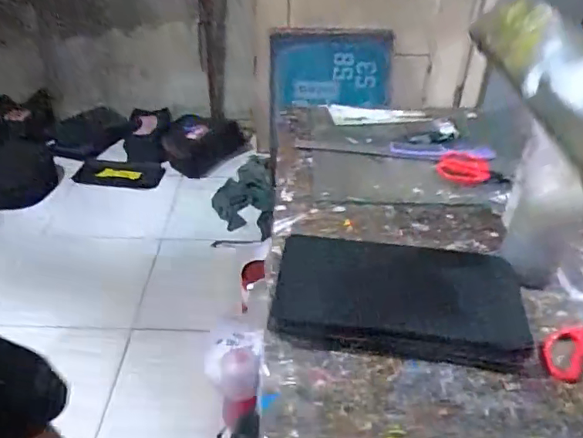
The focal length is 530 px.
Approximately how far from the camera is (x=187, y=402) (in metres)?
1.269

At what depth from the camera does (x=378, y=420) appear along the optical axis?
1.776ft

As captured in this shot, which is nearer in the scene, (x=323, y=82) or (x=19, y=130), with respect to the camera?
(x=323, y=82)

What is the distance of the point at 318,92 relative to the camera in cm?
210.9

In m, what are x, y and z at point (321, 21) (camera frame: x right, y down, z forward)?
(0.128, -0.853, 2.270)

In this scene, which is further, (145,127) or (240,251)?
(145,127)

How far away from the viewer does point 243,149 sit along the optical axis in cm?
250.0

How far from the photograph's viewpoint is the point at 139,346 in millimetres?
1412

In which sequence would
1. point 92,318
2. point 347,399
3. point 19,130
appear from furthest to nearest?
point 19,130 → point 92,318 → point 347,399

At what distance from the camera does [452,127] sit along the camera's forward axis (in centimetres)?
104.6

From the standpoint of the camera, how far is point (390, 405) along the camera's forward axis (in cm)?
55.6

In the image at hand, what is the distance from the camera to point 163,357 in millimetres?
1381

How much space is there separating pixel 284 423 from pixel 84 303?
1.769 metres

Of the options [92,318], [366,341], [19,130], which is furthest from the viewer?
[19,130]

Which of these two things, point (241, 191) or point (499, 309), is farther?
point (241, 191)

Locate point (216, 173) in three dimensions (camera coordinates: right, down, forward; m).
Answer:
(-0.326, -0.199, 2.281)

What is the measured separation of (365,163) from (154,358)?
31.20 inches

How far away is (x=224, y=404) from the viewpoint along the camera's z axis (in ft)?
3.967

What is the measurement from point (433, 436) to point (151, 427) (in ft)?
2.991

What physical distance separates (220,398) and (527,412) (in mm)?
815

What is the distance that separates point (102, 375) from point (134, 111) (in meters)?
1.743

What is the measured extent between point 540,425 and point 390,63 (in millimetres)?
1848

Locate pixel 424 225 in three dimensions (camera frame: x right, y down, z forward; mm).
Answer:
(210, 10, 833)
